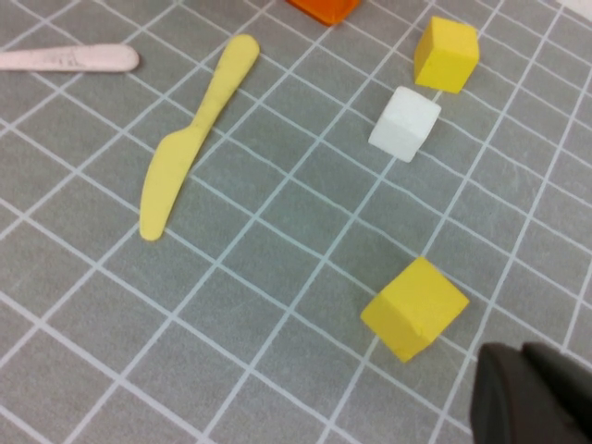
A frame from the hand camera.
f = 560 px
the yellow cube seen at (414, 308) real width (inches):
1.9
